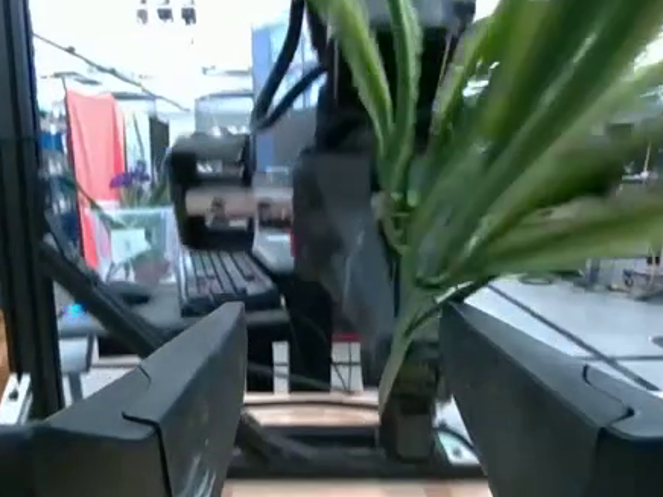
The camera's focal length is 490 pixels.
please estimate depth for the point at (93, 309)
A rough figure will do. 0.45 meters
Say the depth of the point at (196, 55). A rough figure will do. 4.46 meters
depth of the point at (221, 183)
A rough figure will do. 0.21 meters
I'd like to know which is nearer the camera: the point at (221, 20) or the point at (429, 420). the point at (429, 420)
distance from the point at (429, 420) to the point at (221, 20)? A rough figure will do. 4.69 meters
depth from camera for the point at (117, 186)
A rough figure will do. 1.11 meters
depth of the point at (344, 455)
A rough figure will do. 0.49 meters
